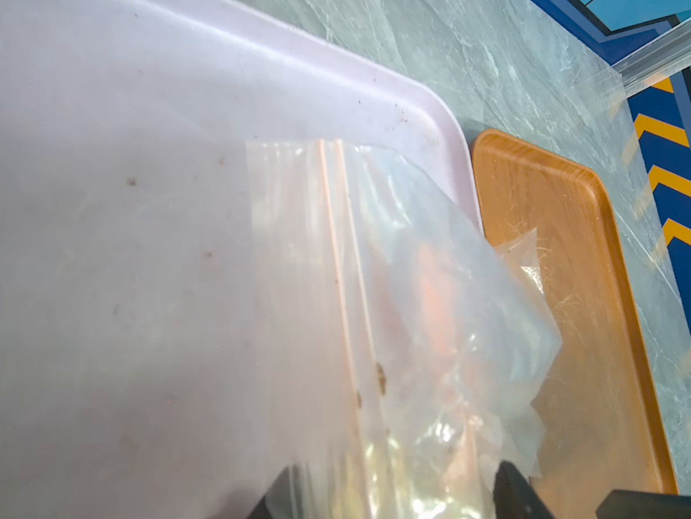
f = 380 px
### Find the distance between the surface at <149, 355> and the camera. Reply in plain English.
The z-distance from the camera to the surface at <149, 355> is 11.9 centimetres.

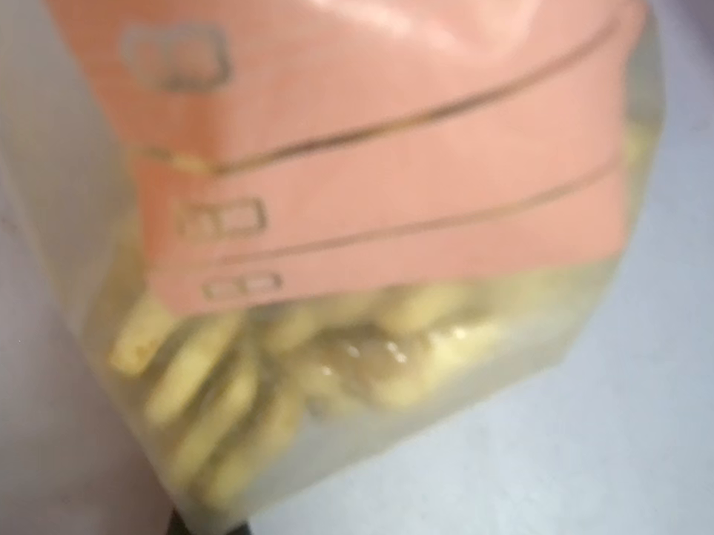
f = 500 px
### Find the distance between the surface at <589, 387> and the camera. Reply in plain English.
The z-distance from the camera to the surface at <589, 387> is 13.4 centimetres.

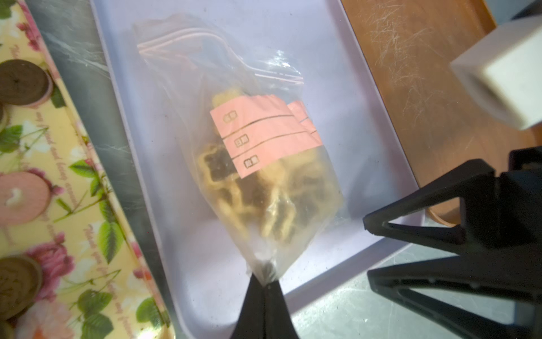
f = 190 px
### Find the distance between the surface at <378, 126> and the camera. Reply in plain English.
The z-distance from the camera to the surface at <378, 126> is 19.2 centimetres.

